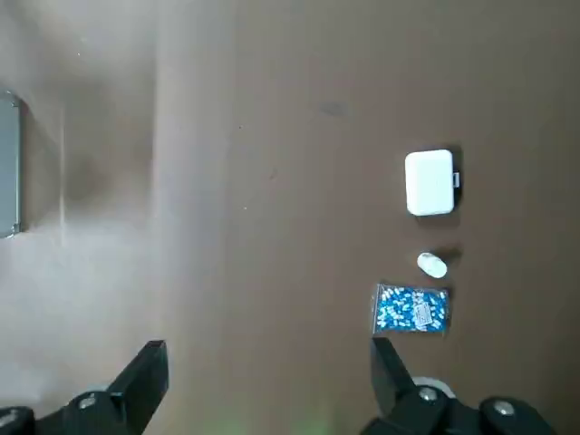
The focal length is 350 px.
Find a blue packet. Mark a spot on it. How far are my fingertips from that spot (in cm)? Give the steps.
Where the fingertips would meet: at (271, 342), depth ≈ 15.6 cm
Blue packet: at (403, 308), depth ≈ 64.7 cm
Ahead = object depth − fingertip depth = 64.7 − 15.6 = 49.1 cm
Right of the fingertips ≈ 21.7 cm
Down from the fingertips ≈ 11.1 cm
Total distance = √(ahead² + right² + down²) = √(49.1² + 21.7² + 11.1²) = 54.8 cm
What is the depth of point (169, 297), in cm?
65.5
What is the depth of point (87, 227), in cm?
63.7
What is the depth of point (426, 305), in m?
0.646
